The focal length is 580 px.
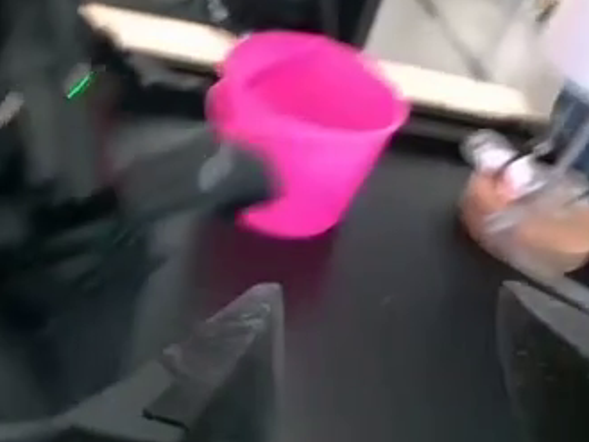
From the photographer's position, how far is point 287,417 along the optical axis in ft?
1.185

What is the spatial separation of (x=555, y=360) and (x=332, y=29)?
1.651ft

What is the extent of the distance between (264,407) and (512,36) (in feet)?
13.195

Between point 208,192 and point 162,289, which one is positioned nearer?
point 208,192

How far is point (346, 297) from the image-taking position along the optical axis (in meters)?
0.450

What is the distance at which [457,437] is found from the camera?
0.380m

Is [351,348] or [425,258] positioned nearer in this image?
[351,348]

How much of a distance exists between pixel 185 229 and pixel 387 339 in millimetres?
177

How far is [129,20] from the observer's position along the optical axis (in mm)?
686

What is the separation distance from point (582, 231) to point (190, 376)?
549 millimetres

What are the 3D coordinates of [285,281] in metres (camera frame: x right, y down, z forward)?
(-0.006, 0.046, 0.447)

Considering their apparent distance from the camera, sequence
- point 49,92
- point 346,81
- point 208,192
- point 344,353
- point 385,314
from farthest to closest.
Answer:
point 346,81 > point 385,314 > point 344,353 > point 49,92 > point 208,192

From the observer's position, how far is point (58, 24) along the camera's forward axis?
0.211m

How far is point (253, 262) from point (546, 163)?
0.379 m

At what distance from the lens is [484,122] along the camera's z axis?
27.72 inches

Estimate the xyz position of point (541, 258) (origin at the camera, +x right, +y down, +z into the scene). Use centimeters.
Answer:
(22.8, 3.5, 52.1)

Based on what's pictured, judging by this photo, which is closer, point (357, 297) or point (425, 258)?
point (357, 297)

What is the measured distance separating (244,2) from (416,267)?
0.286 meters

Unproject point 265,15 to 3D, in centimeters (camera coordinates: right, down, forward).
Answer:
(-2.5, -18.8, 53.1)

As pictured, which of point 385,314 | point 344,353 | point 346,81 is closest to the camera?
point 344,353

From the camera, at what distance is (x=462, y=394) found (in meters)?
0.407

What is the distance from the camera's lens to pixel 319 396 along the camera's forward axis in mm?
378

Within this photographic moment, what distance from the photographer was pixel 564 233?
0.528 m
